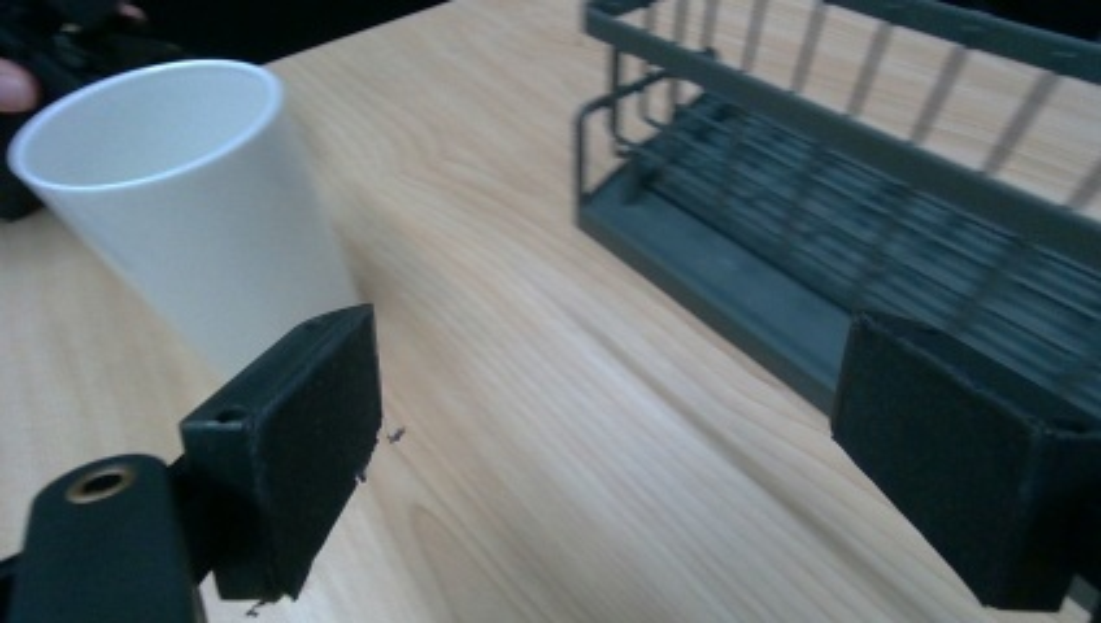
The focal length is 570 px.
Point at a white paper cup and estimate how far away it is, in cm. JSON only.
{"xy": [170, 190], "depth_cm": 14.9}
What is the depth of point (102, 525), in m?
0.053
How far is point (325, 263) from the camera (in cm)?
20.6
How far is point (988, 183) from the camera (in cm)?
13.0
